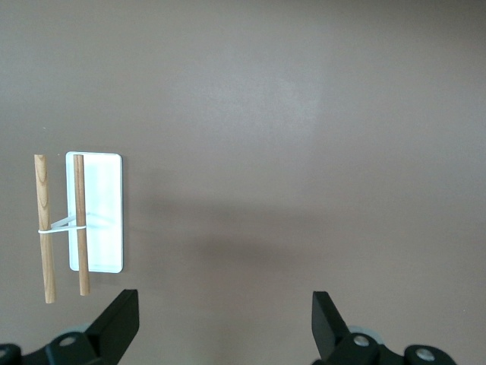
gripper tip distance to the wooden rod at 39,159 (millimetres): 376
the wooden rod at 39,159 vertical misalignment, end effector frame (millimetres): up: 78
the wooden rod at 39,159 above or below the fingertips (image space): above
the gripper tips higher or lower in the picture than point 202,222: lower
